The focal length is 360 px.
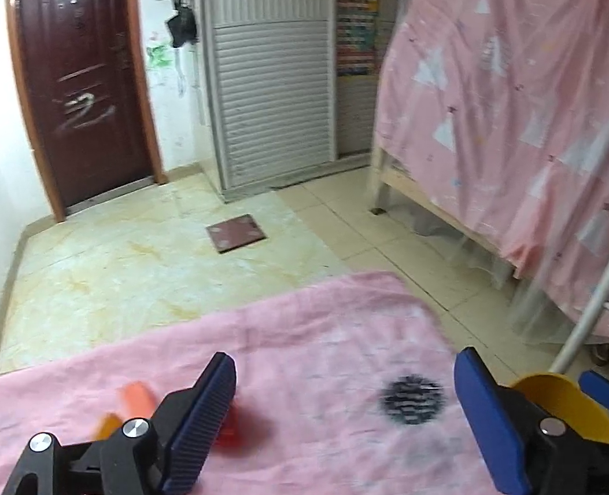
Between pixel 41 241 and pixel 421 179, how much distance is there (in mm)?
2407

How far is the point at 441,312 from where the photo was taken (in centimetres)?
132.5

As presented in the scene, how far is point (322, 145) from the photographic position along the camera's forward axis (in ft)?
7.305

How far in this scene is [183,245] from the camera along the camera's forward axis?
1.798 metres

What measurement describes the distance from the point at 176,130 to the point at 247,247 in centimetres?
118.3

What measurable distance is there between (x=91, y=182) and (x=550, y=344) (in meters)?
2.883

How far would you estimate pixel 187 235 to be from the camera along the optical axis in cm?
186.9

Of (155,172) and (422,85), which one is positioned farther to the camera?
(155,172)

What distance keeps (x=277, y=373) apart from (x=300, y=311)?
0.238 feet

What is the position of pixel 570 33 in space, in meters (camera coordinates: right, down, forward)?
(0.847, -0.737, 0.766)

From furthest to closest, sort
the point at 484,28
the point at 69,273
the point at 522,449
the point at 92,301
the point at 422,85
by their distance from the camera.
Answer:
the point at 69,273, the point at 92,301, the point at 422,85, the point at 484,28, the point at 522,449

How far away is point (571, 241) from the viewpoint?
3.042 ft

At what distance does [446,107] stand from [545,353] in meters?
1.057

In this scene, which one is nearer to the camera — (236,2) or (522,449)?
(522,449)

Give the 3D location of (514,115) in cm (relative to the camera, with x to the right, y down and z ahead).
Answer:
(75.9, -50.3, 108.2)

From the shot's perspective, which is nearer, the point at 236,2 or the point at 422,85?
the point at 422,85

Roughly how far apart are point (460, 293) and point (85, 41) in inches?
105.35

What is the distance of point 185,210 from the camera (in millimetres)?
2086

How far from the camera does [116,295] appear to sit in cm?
152.0

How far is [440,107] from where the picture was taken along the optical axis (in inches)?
51.19

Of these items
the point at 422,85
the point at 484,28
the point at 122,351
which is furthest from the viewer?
the point at 422,85

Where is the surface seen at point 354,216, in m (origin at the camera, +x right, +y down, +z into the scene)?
(0.273, -0.172, 1.927)

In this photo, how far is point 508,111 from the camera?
1096 millimetres
